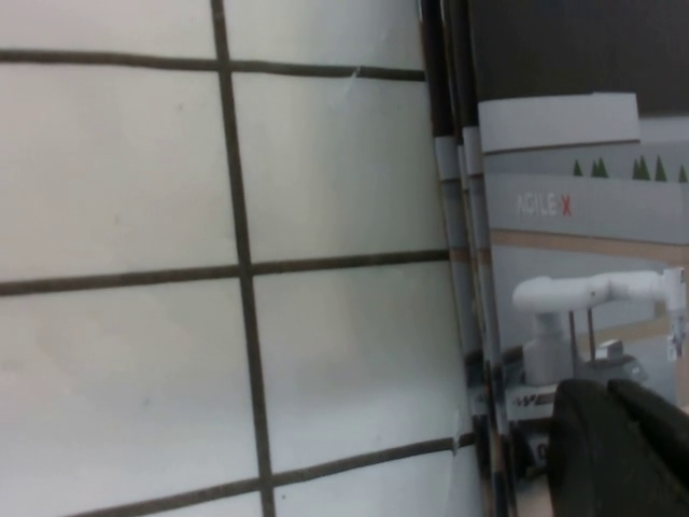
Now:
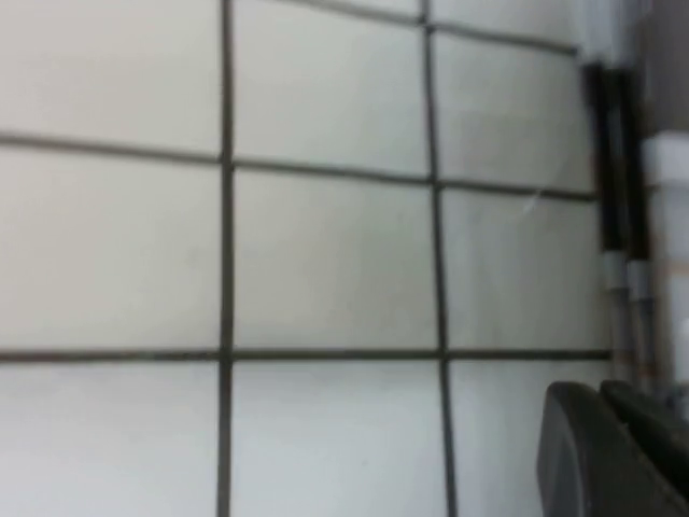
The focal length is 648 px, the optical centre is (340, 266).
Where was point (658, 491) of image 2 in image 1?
on the gripper
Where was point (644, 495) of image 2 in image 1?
on the gripper
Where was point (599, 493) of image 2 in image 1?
on the gripper
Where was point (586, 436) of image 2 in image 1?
on the gripper
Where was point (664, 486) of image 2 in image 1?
on the gripper
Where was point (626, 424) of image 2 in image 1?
on the gripper
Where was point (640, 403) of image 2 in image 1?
on the gripper
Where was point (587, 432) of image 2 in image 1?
on the gripper
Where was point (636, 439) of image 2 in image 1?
on the gripper
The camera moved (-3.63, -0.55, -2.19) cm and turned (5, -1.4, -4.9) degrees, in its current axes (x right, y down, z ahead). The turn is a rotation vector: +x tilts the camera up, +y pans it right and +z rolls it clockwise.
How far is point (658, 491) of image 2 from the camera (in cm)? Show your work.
Match in image 1: it moves with the camera, so can't triangulate
Depth: about 7.6 cm
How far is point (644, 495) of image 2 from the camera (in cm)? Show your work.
Match in image 1: it moves with the camera, so can't triangulate
Depth: about 7.5 cm
